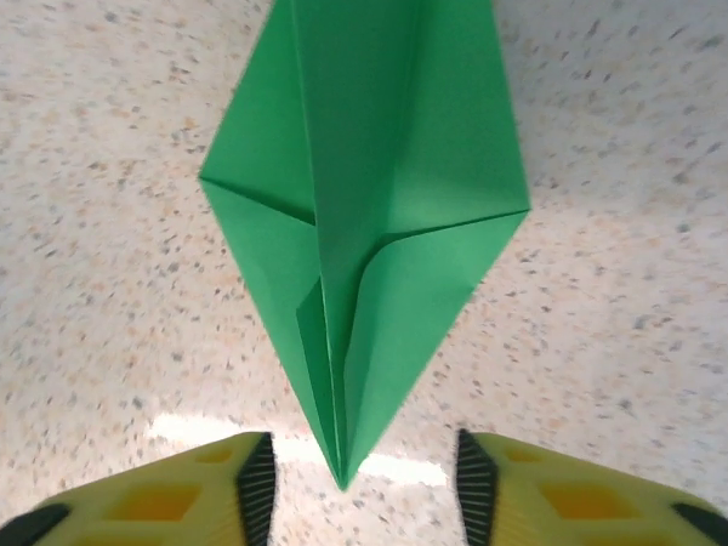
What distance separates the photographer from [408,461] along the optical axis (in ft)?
0.61

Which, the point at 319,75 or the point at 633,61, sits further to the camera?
the point at 633,61

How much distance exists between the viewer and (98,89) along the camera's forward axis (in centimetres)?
16.9

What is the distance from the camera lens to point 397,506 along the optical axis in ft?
0.62

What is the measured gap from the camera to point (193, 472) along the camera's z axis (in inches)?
2.81

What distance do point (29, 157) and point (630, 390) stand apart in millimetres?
241

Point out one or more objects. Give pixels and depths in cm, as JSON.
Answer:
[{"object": "wings", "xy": [370, 166], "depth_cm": 15.1}]

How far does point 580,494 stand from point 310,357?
0.10 m

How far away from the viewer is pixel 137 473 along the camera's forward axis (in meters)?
0.07

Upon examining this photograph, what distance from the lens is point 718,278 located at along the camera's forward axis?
17.0 centimetres

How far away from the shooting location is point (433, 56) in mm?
157

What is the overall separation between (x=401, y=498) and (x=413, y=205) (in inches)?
4.57

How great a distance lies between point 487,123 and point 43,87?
0.16 meters

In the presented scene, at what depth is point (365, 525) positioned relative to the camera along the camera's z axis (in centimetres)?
19.2

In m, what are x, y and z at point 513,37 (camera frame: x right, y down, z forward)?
(0.050, -0.079, 0.160)

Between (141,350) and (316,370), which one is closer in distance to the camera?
(316,370)

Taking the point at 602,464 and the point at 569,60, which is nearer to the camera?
the point at 569,60

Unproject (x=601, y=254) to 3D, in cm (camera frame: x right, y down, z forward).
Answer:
(8.5, -0.7, 17.0)
